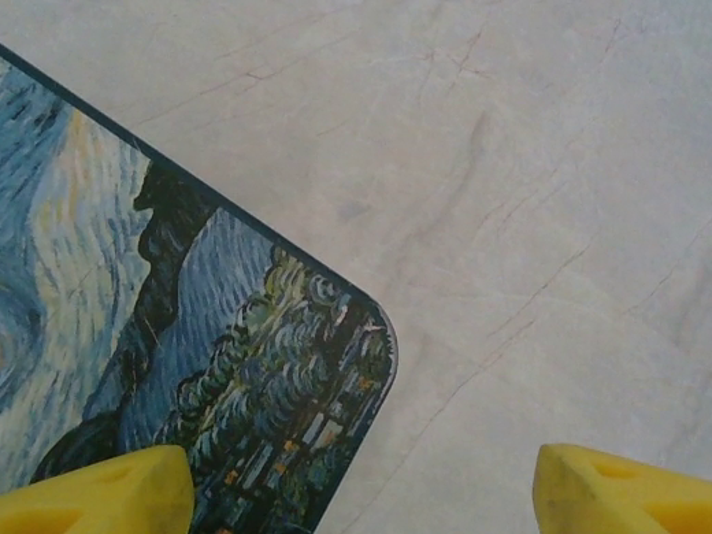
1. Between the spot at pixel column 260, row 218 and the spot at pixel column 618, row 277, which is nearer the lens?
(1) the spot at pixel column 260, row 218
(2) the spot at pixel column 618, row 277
1
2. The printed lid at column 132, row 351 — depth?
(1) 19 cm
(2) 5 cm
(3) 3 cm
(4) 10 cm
4
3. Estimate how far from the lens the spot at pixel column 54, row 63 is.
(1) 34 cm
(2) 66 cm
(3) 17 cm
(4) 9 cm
3
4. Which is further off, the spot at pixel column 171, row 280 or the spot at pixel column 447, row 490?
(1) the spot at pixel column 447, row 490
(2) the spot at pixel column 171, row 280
1
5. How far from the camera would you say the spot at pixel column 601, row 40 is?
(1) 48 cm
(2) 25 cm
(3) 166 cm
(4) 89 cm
2
